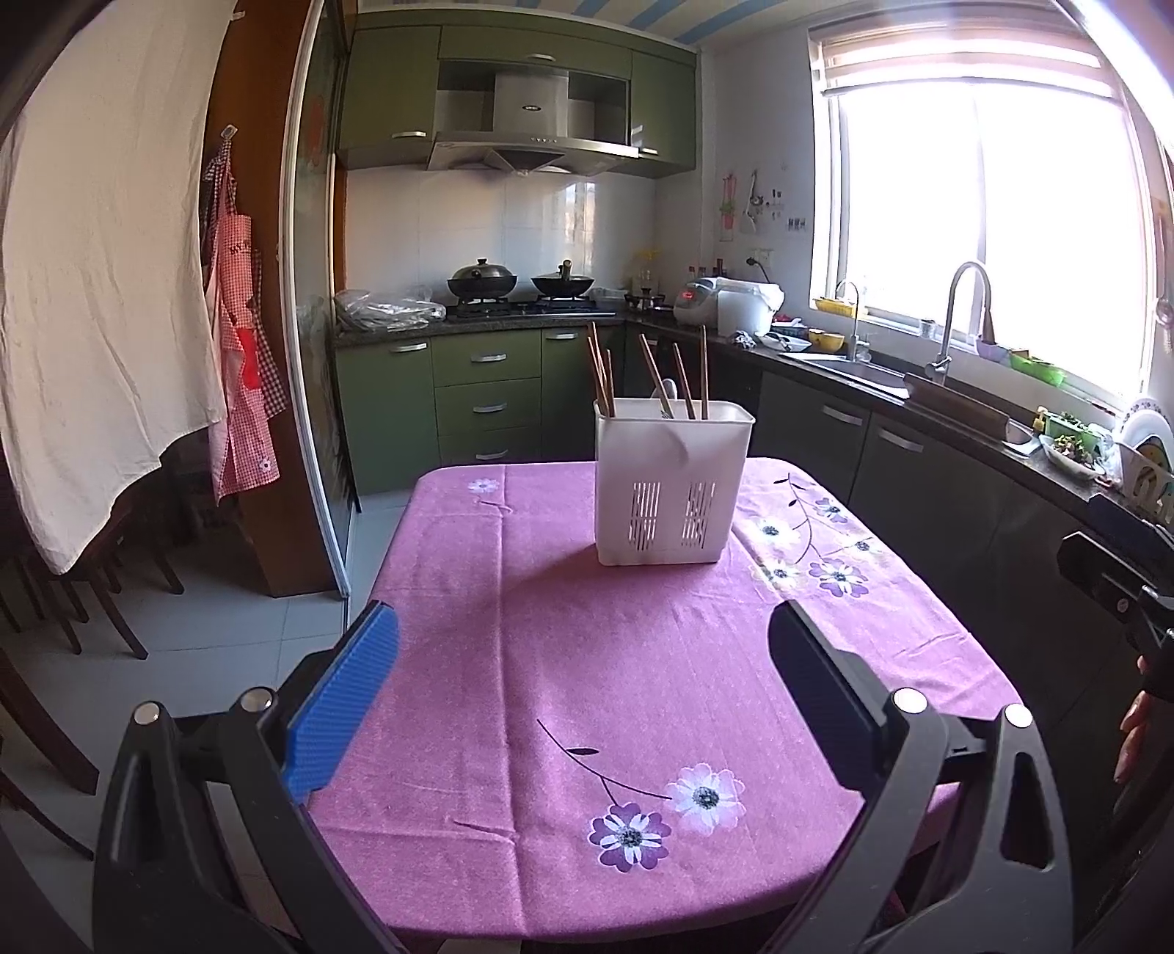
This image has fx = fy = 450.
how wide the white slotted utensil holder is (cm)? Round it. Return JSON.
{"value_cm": 14}

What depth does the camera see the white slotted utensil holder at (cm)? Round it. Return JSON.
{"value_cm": 41}

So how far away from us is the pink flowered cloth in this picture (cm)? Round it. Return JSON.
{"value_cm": 34}

